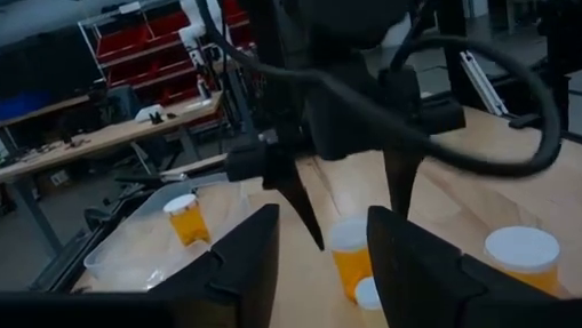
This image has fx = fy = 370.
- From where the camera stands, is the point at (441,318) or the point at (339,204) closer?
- the point at (441,318)
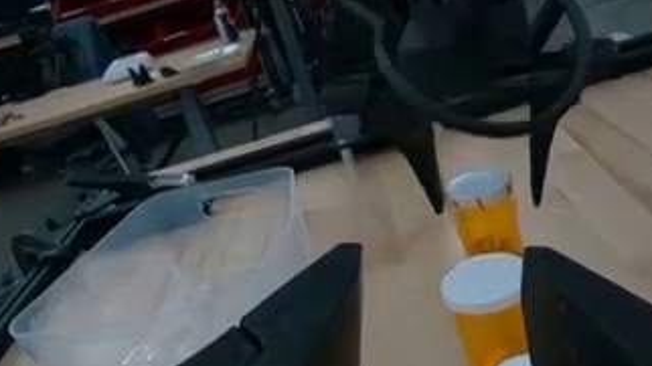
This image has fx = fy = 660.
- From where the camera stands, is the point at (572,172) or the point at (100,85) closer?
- the point at (572,172)
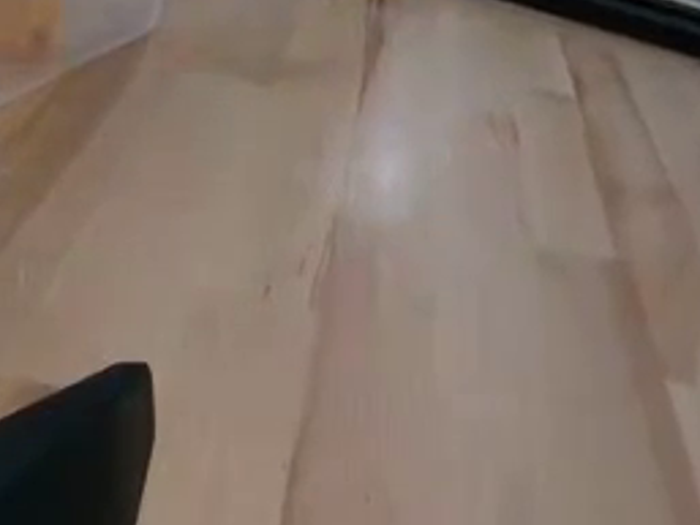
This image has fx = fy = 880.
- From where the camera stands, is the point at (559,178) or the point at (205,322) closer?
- the point at (205,322)
